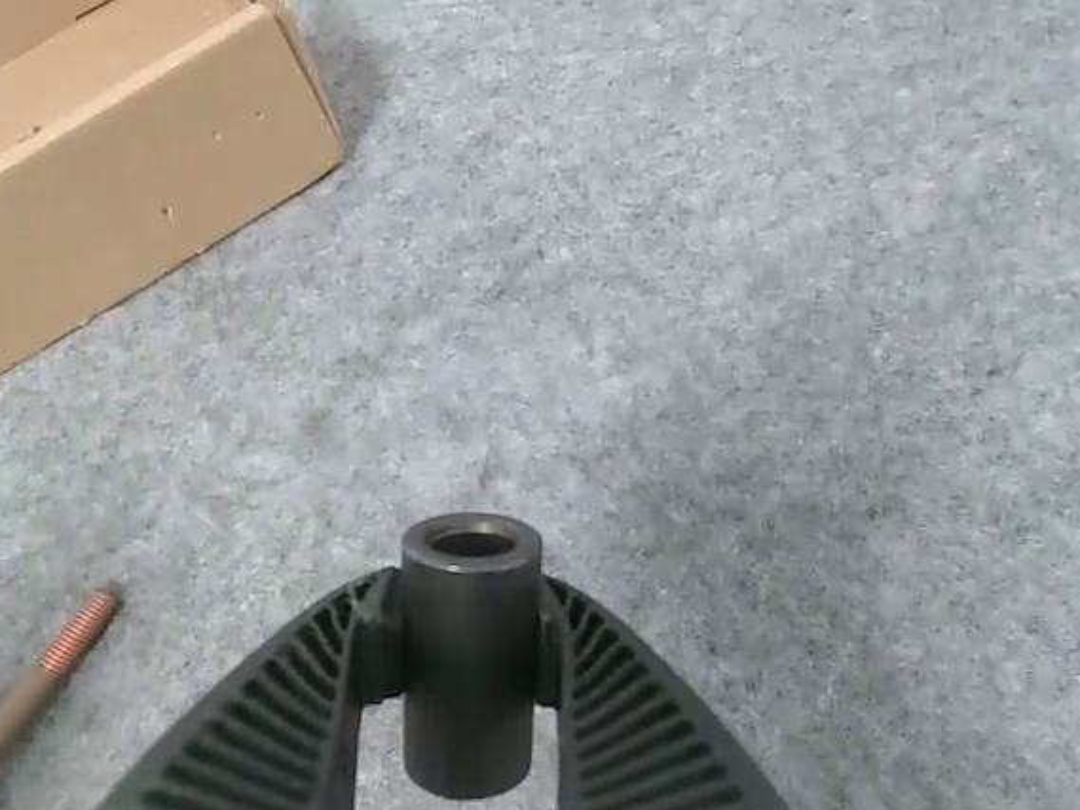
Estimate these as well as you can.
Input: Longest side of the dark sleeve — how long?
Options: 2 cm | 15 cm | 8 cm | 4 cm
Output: 4 cm
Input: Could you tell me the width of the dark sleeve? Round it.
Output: 2 cm
